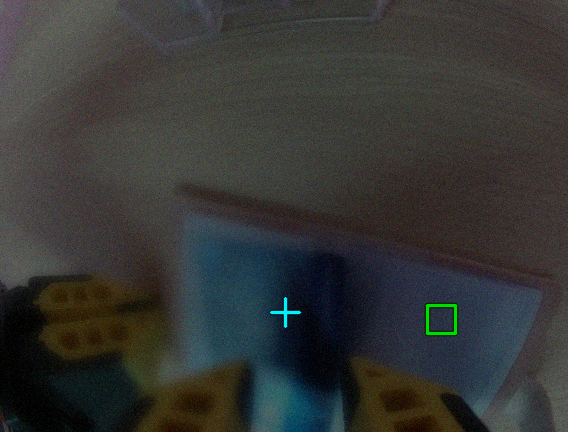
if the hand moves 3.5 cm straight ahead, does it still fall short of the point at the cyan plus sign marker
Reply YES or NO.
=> NO.
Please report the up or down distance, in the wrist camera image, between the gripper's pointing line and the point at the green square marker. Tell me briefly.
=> Roughly 1.5 cm up.
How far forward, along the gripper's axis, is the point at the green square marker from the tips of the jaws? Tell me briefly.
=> 0.6 cm more.
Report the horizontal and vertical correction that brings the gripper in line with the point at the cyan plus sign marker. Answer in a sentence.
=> You'd go 0.5 cm to the left and 1.3 cm up.
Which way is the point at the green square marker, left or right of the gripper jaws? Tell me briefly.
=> From what I can see, right.
